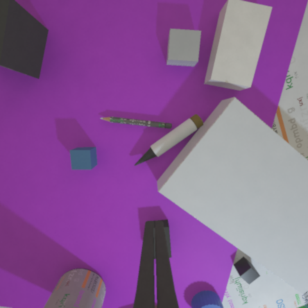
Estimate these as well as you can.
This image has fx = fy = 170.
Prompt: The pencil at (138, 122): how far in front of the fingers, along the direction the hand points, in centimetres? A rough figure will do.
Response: 11 cm

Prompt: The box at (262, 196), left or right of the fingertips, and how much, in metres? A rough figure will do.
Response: right: 0.13 m

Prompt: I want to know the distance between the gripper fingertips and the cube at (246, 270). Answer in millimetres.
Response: 222 mm

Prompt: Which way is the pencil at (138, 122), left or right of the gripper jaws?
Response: left

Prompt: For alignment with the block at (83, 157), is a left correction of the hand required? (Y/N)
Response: Y

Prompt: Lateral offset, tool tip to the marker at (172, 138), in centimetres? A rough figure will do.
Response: right: 2 cm

